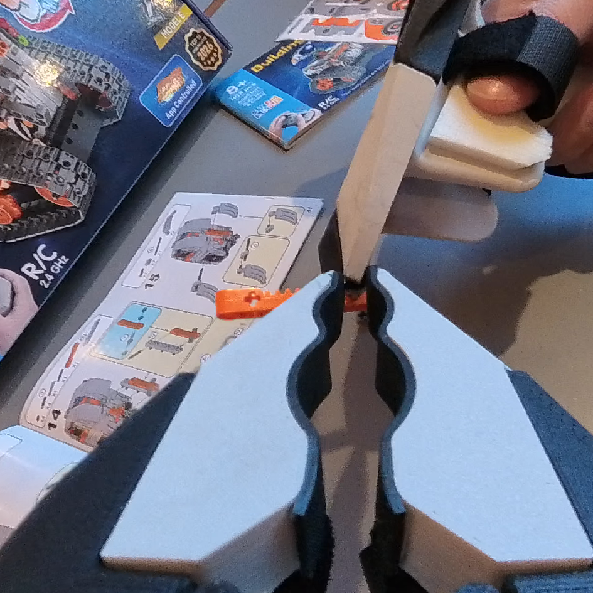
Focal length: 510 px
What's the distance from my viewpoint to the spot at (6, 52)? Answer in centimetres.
~33.6 cm
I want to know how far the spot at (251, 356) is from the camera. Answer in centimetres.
~10.1 cm
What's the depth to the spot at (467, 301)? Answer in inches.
~9.3 in
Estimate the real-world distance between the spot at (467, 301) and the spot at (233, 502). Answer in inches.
~7.5 in
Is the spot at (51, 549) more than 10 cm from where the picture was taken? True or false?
false
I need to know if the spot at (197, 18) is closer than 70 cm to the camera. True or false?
true
